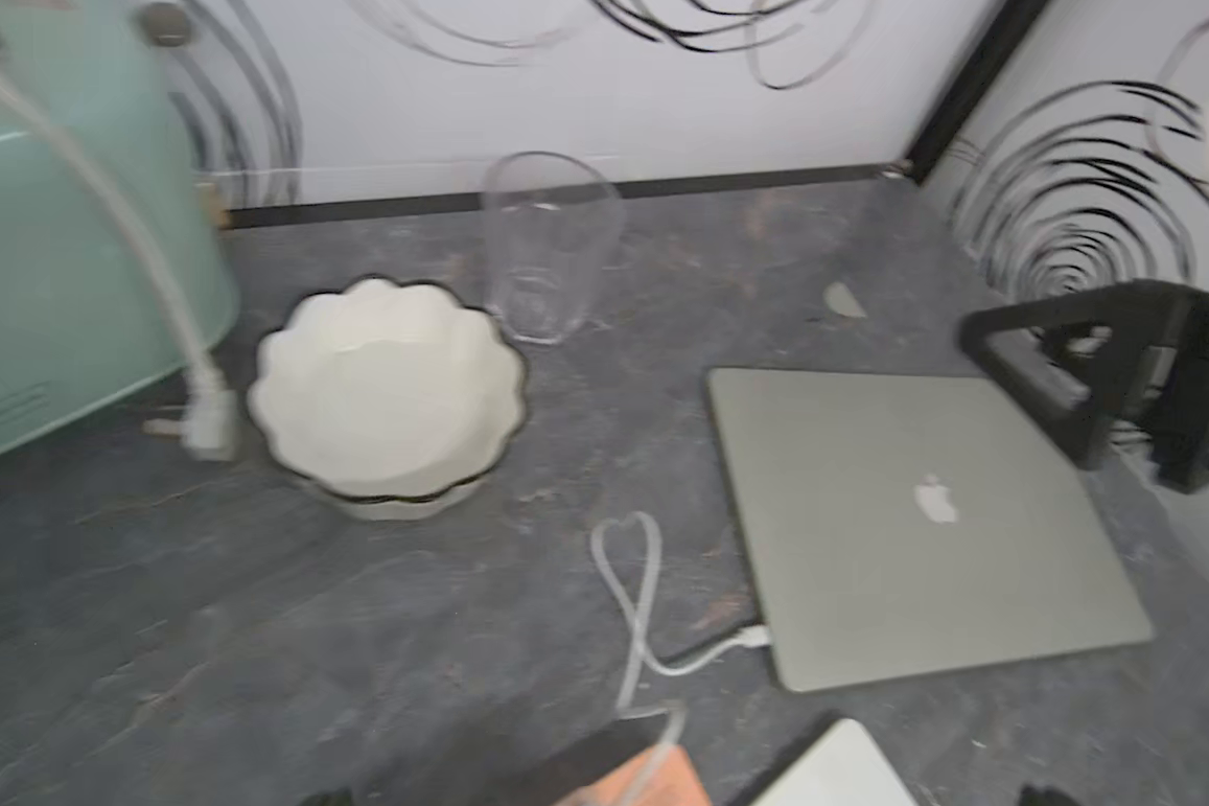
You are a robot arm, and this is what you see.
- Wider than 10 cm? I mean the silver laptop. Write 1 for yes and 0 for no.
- 1
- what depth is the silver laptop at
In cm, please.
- approximately 47.5 cm
